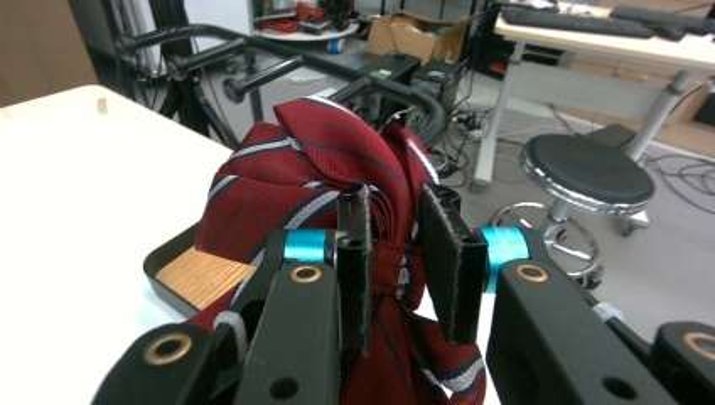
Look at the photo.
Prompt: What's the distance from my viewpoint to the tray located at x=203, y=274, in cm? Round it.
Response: 30 centimeters

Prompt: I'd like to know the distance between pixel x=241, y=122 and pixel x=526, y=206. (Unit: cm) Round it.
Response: 142 centimeters

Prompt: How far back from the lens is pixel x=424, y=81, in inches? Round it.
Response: 63 inches

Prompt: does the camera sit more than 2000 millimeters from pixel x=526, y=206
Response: no

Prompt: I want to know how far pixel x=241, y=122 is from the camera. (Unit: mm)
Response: 1912 millimeters

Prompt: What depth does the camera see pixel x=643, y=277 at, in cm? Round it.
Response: 130 centimeters

